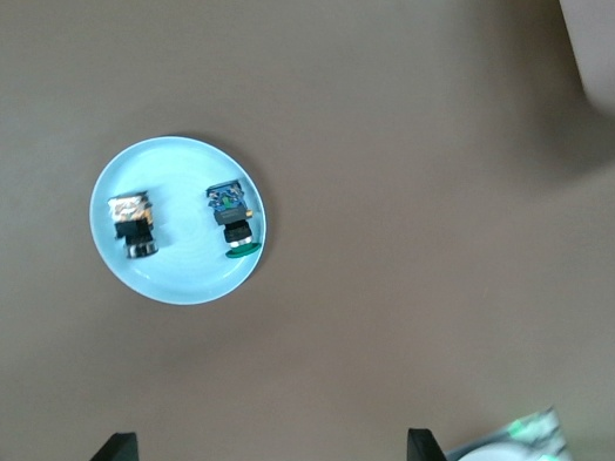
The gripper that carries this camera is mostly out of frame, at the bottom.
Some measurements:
**Right or left: which way to slide the gripper toward the blue plate at pixel (x=189, y=271)?**
Left

**How far does the hand need to go straight ahead to be even with the blue plate at pixel (x=189, y=271) (centimeters)?**
36.1cm

**From the camera's perspective on the wrist, up or down to point at the blue plate at pixel (x=189, y=271)?**
Up

